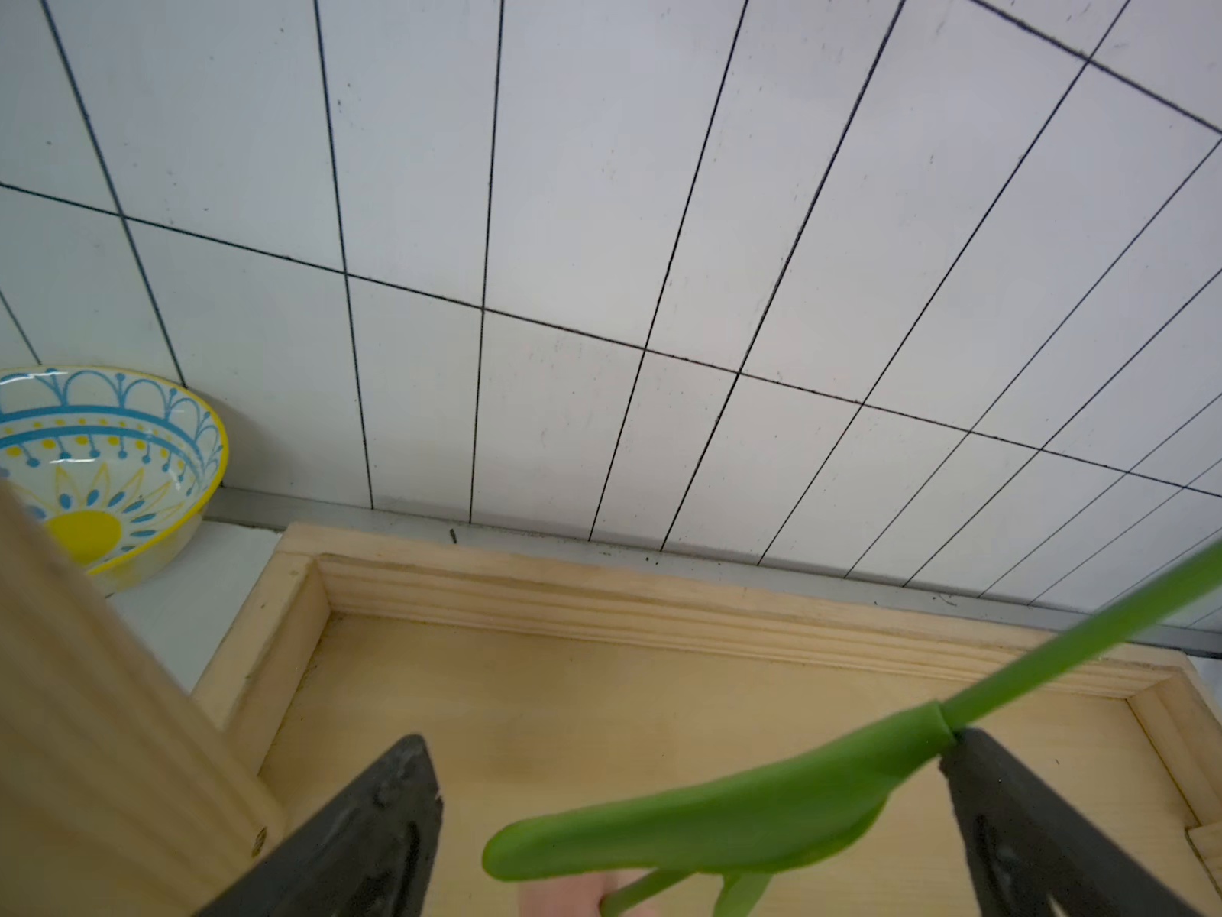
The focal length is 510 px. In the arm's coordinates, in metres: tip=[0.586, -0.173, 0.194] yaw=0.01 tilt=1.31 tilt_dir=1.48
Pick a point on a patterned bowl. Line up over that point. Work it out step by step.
Patterned bowl: at (87, 467)
Going straight down, the gripper lands at: (542, 910)
Error right in the picture: about -0.234 m
Error up in the picture: about 0.135 m
Picture right, in the arm's axes = (cos(yaw), sin(yaw)) = (cos(0.01), sin(0.01)) = (1.000, 0.010)
Picture up, in the arm's axes = (-sin(yaw), cos(yaw)) = (-0.010, 1.000)
Move = error right * picture right + error up * picture up = -0.234 * (1.000, 0.010) + 0.135 * (-0.010, 1.000) = (-0.235, 0.133) m
Goal = tip + move = (0.586, -0.173) + (-0.235, 0.133) = (0.351, -0.040) m
Length of the move = sqrt((-0.235)^2 + 0.133^2) = 0.270 m
Lined up already (within 0.02 m)? 0.270 >= 0.02, so no
